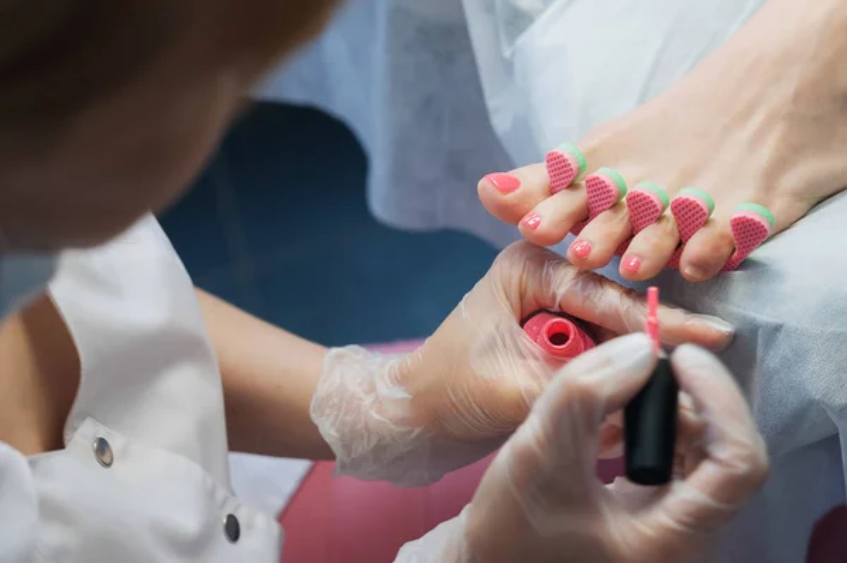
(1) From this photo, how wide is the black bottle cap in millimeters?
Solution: 15 mm.
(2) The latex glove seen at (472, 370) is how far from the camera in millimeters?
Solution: 482 mm.
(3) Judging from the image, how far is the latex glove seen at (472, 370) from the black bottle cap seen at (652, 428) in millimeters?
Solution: 112 mm.
